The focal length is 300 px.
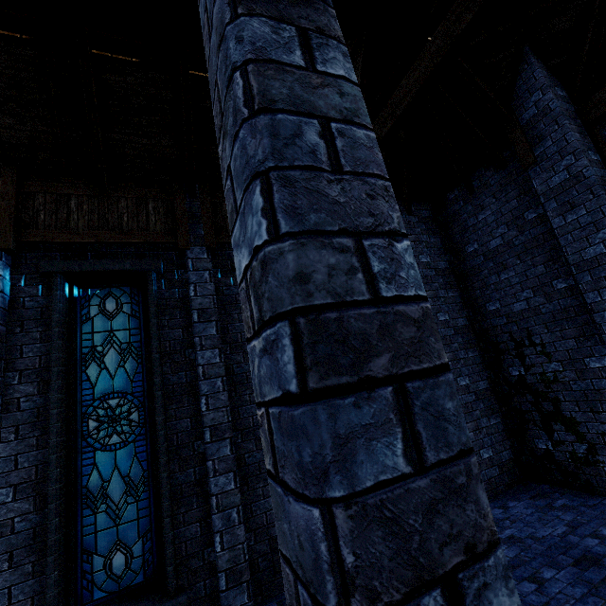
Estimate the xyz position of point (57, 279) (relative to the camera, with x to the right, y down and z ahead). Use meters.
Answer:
(-3.90, -0.37, 4.81)

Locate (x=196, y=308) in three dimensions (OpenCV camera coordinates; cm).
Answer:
(-186, 9, 530)

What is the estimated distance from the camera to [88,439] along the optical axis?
461 centimetres

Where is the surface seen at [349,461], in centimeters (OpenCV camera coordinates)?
(10, 34, 64)

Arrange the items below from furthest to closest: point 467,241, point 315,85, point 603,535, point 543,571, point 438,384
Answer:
1. point 467,241
2. point 603,535
3. point 543,571
4. point 315,85
5. point 438,384

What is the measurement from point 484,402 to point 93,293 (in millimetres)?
8425

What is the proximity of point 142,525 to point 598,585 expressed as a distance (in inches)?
238

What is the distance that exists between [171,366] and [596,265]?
7.47 m

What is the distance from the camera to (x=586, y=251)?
5.32m

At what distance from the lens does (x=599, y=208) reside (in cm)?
512

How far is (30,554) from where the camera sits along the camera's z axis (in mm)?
3871

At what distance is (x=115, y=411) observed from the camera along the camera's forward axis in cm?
484

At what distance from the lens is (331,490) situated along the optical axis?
0.63m

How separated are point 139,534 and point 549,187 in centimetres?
915

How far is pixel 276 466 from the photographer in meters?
0.82

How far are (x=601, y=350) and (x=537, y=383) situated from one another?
138 centimetres

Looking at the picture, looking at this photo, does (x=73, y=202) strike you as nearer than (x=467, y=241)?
Yes

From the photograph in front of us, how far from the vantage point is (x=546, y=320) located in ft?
20.4

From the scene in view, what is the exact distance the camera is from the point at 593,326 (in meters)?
5.55

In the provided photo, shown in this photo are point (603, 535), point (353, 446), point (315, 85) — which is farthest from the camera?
point (603, 535)

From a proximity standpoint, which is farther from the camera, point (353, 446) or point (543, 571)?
point (543, 571)

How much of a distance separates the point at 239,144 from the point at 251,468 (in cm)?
531

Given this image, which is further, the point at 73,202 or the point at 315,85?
the point at 73,202
